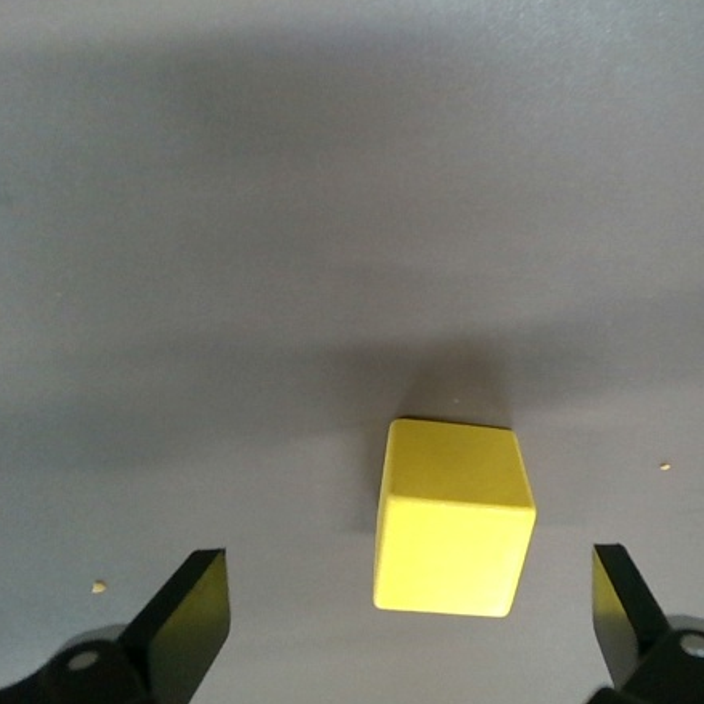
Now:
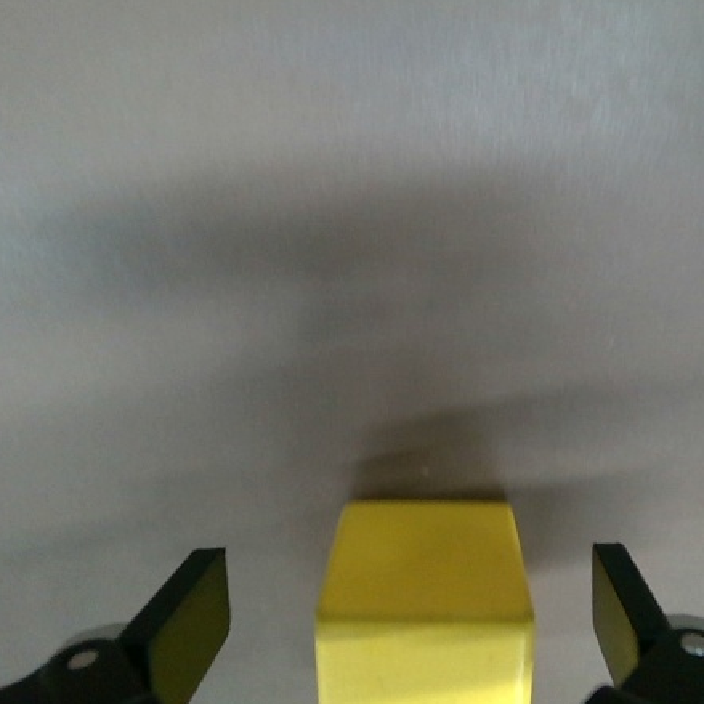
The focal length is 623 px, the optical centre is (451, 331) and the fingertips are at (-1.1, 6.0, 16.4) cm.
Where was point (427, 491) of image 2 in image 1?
[454, 415]
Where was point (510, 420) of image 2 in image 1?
[524, 371]
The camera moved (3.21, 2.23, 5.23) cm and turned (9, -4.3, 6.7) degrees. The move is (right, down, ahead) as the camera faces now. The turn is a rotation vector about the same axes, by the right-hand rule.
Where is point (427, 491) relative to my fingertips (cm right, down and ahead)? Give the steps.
In image 1: (454, 415)
Lens distortion: small
Without the rotation = (454, 415) rotated by (-9, 4.3, -6.7) degrees = (518, 514)
Shift in x = 518 − 427 = 91 px
Pixels from centre = 518 − 451 = 67 px
Depth = (focal length × move right − pixels from centre × move ahead) / shift = (623 × 3.21 − 67 × 5.23) / 91 = (1999.83 − 350.41) / 91 = 1649.42 / 91 = 18.1 cm
Right of the camera = (x − centre x) × depth / focal length = (427 − 451) × 18.1 / 623 = -0.7 cm
Down from the camera = (y − centre y) × depth / focal length = (491 − 331) × 18.1 / 623 = 4.6 cm
Offset = (right, down, depth) − fingertips = (-0.7, 4.6, 18.1) − (-1.1, 6.0, 16.4) = (0.4, -1.4, 1.7) cm
Between the fingers? no
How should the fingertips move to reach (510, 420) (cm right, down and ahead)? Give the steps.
In image 1: (524, 371)
Lens distortion: small
Without the rotation = (524, 371) rotated by (-9, 4.3, -6.7) degrees = (584, 460)
Shift in x = 584 − 510 = 74 px
Pixels from centre = 584 − 451 = 133 px
Depth = (focal length × move right − pixels from centre × move ahead) / shift = (623 × 3.21 − 133 × 5.23) / 74 = (1999.83 − 695.59) / 74 = 1304.24 / 74 = 17.6 cm
Right of the camera = (x − centre x) × depth / focal length = (510 − 451) × 17.6 / 623 = 1.7 cm
Down from the camera = (y − centre y) × depth / focal length = (420 − 331) × 17.6 / 623 = 2.5 cm
Offset = (right, down, depth) − fingertips = (1.7, 2.5, 17.6) − (-1.1, 6.0, 16.4) = (2.8, -3.5, 1.2) cm
Between the fingers? no
